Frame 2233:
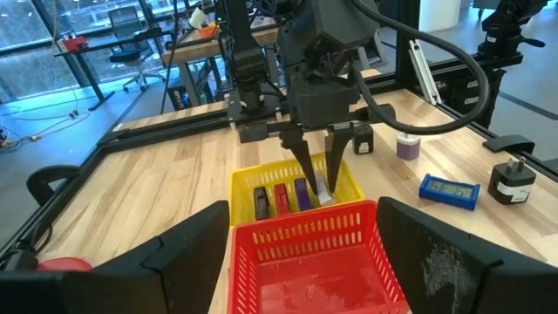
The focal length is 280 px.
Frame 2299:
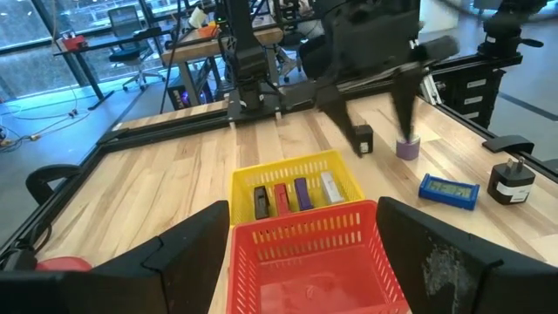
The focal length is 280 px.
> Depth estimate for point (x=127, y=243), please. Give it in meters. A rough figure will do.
Point (x=127, y=243) has a depth from the camera of 0.4 m.
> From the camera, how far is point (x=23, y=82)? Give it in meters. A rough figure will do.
Along the camera's viewing axis, point (x=23, y=82) is 4.2 m out.
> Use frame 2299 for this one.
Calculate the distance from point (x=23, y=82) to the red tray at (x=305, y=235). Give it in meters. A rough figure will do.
Measured point to point, point (x=23, y=82) and the red tray at (x=305, y=235) are 5.7 m apart.
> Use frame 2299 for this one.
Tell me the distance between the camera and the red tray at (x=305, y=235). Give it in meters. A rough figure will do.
In camera coordinates, the red tray at (x=305, y=235) has a depth of 0.3 m.
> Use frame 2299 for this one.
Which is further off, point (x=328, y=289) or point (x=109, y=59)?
Of point (x=328, y=289) and point (x=109, y=59), the one with the larger depth is point (x=109, y=59).
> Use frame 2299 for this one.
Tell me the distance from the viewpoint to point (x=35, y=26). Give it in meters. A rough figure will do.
The photo places point (x=35, y=26) at a depth of 3.9 m.
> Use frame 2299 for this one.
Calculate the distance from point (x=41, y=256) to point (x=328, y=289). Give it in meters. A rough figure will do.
Between point (x=41, y=256) and point (x=328, y=289), the distance is 0.4 m.
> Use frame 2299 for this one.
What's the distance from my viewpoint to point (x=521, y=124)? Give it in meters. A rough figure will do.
The distance from the camera to point (x=521, y=124) is 1.9 m.
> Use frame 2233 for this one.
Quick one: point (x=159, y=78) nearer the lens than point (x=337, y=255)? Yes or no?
no
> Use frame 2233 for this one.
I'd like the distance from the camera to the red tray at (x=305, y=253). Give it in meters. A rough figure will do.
The camera sees the red tray at (x=305, y=253) at a depth of 0.3 m.
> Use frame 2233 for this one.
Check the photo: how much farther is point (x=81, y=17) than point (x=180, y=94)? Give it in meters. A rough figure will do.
Point (x=81, y=17) is farther from the camera than point (x=180, y=94) by 1.4 m.
